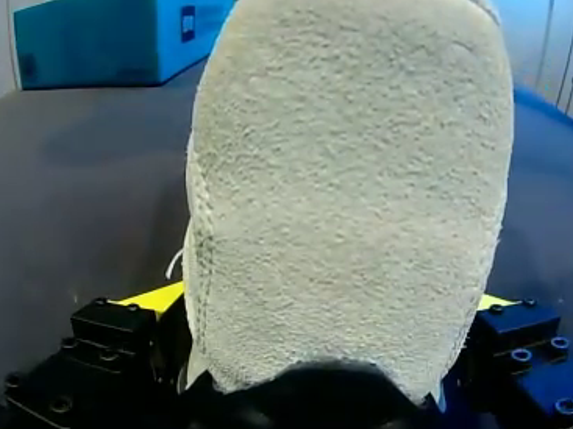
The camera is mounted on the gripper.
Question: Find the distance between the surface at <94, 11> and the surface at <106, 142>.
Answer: 23.5 centimeters.

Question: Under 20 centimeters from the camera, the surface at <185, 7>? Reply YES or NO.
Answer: NO.

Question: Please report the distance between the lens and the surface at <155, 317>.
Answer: 7.8 centimeters.

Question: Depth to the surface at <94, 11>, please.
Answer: 32.5 centimeters.

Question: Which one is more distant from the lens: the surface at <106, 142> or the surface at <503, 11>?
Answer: The surface at <503, 11>.

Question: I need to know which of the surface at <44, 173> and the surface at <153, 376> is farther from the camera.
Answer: The surface at <44, 173>.

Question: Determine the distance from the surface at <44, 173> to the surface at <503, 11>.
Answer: 223.6 centimeters.

